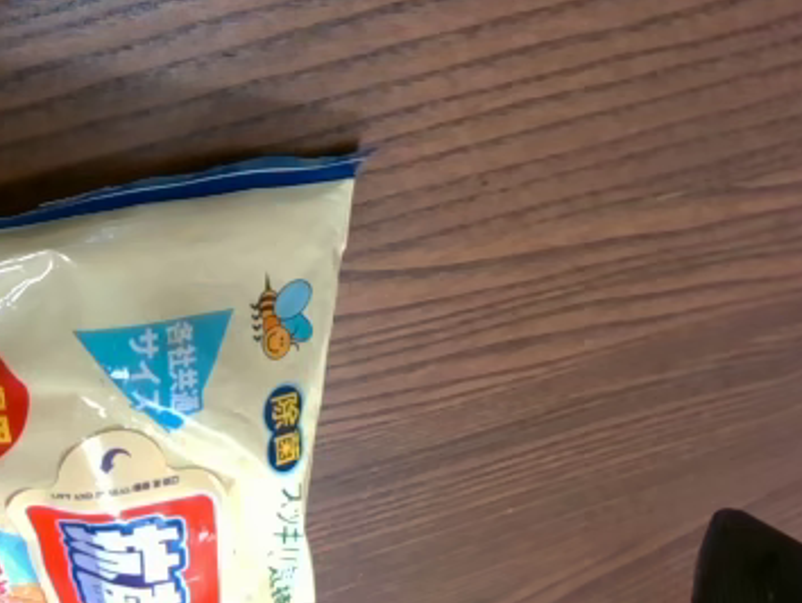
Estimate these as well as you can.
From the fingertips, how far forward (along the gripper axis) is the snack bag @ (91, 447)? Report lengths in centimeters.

5.1 centimeters

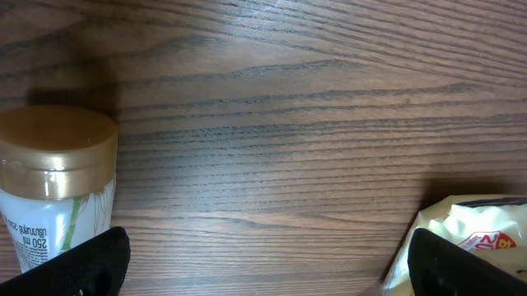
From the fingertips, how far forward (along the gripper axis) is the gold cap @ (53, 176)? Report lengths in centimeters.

2.4 centimeters

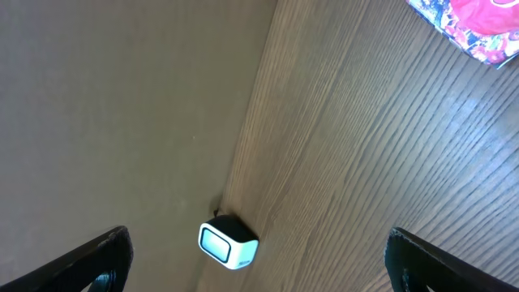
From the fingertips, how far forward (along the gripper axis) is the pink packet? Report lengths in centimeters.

18.8 centimeters

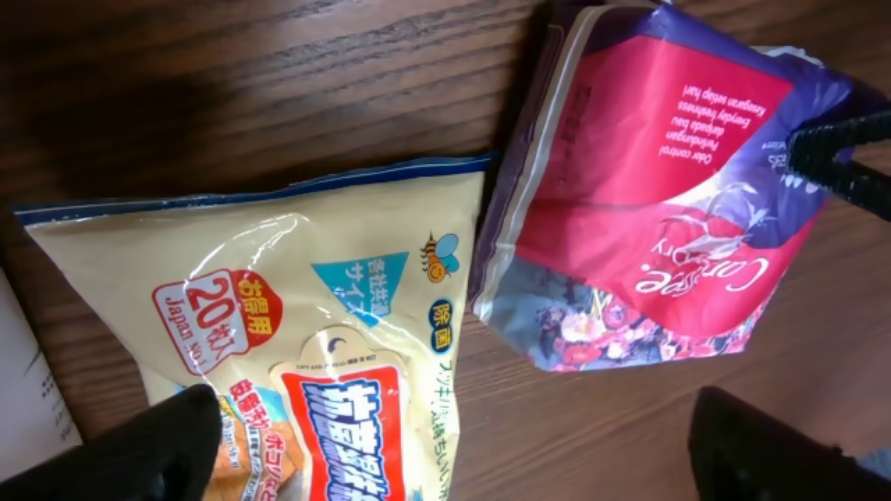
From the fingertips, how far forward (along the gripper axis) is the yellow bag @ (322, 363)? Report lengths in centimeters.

5.1 centimeters

